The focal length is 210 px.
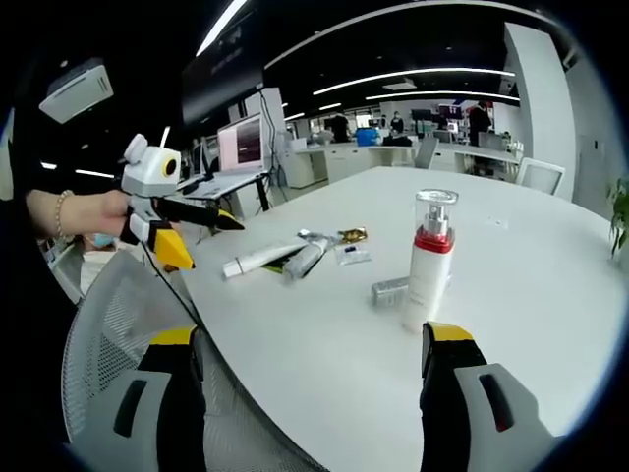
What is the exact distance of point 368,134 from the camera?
8.358ft

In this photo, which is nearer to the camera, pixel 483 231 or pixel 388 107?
pixel 483 231

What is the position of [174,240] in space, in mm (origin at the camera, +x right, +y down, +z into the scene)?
(-125, 3, 161)

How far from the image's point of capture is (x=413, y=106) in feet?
14.54

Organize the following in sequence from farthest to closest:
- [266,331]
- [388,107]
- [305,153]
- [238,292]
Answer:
[388,107] → [305,153] → [238,292] → [266,331]

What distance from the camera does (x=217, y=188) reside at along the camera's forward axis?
705 mm

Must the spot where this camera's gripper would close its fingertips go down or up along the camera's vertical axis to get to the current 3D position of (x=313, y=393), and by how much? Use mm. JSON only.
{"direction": "down", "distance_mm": 111}

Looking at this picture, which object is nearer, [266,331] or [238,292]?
[266,331]

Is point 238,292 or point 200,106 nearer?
point 238,292

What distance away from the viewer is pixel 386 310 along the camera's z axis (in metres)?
0.26

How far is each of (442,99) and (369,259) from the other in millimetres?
6247

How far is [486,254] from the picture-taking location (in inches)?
11.79

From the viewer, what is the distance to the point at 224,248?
1.773 ft

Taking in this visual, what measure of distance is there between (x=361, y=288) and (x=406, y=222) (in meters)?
0.26

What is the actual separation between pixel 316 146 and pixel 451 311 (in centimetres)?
411.9

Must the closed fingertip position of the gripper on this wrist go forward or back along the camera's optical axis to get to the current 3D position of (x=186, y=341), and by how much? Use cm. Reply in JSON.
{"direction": "back", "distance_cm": 5.1}

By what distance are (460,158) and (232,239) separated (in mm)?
2716

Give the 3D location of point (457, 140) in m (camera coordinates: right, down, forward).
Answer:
(3.274, -2.165, 3.437)

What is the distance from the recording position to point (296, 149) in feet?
12.04

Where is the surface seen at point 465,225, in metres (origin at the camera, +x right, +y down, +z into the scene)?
(0.376, -0.027, 0.406)

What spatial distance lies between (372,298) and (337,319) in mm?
62

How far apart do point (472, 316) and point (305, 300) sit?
0.828 ft

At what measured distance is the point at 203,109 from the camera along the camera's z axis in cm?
70.7

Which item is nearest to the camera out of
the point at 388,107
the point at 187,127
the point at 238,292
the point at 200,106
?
the point at 238,292

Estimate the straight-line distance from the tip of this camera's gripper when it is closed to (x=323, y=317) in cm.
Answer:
15.9

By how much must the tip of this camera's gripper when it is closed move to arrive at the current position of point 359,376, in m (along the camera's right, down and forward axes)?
(0.041, 0.096, 0.057)

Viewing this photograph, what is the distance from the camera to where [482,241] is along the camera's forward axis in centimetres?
33.6
